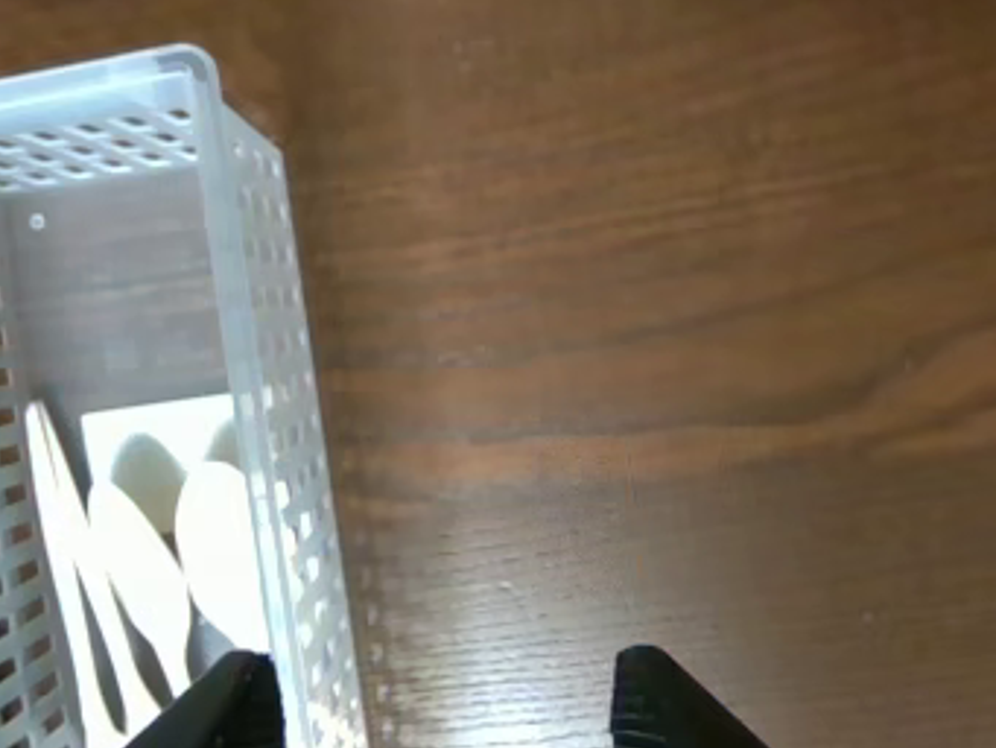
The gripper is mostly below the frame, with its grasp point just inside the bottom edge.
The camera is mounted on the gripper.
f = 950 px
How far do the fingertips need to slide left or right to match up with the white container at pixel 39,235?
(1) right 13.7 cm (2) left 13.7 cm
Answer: 2
